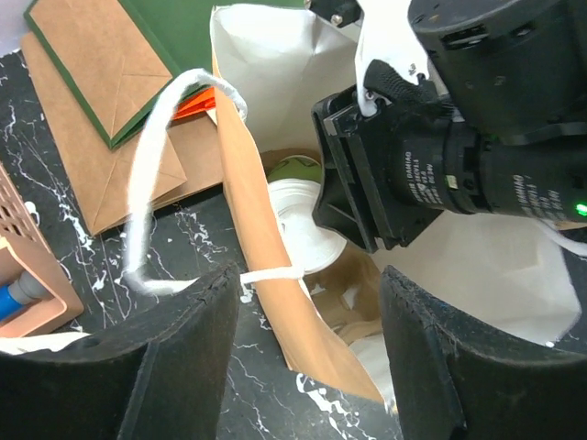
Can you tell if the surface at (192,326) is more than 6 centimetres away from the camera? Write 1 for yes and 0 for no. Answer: 1
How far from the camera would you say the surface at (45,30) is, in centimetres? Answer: 44 centimetres
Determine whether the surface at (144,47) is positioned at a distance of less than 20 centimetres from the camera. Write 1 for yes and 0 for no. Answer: 0
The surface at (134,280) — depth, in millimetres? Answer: 422 millimetres
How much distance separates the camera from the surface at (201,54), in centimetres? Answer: 41 centimetres
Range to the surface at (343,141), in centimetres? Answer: 22 centimetres
